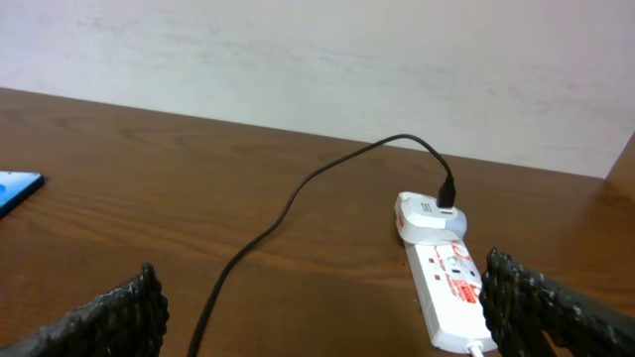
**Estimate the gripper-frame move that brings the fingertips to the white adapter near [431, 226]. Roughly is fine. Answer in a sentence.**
The gripper should go 116 mm right, 110 mm down and 204 mm forward.

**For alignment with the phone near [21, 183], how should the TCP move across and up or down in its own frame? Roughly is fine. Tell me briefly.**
Shift 340 mm left and 89 mm down.

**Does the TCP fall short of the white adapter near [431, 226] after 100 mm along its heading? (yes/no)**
Yes.

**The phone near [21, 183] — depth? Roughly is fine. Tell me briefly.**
About 368 mm from the camera.

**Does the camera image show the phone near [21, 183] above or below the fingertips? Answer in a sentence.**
In the camera image, the phone near [21, 183] is above the fingertips.

